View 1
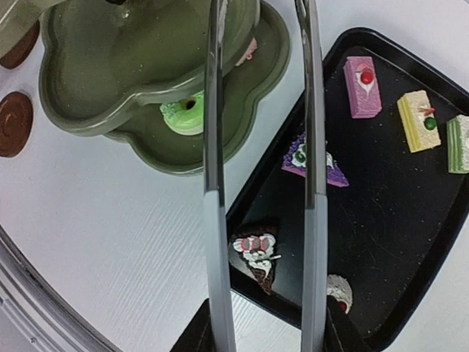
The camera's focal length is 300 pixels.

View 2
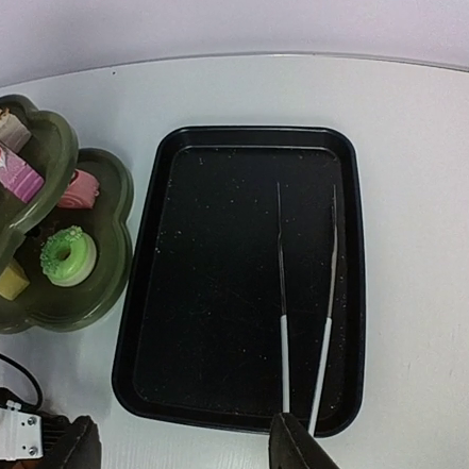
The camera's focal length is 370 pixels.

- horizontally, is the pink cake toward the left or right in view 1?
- right
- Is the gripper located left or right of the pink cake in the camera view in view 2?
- right
